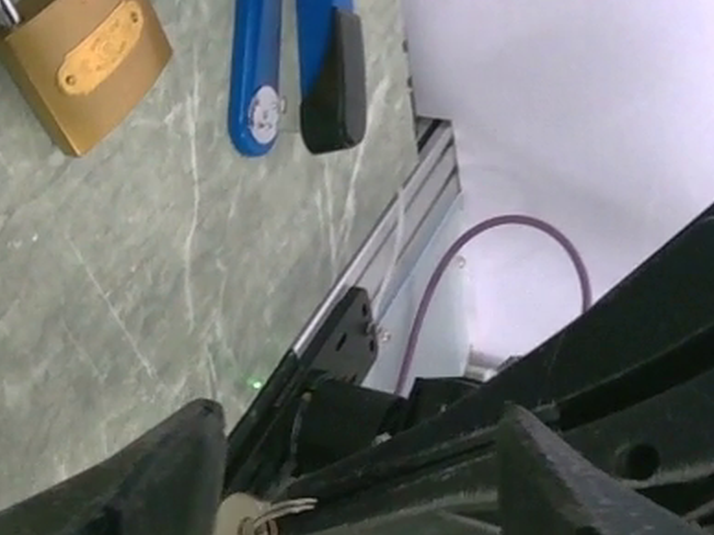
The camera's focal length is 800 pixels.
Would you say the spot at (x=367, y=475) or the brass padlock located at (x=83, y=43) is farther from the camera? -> brass padlock located at (x=83, y=43)
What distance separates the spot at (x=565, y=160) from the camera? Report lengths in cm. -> 63.8
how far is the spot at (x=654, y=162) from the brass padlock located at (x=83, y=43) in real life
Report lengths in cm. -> 45.1
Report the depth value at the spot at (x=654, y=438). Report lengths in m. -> 0.163
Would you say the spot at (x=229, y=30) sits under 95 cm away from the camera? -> Yes
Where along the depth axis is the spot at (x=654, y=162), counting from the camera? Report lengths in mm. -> 604
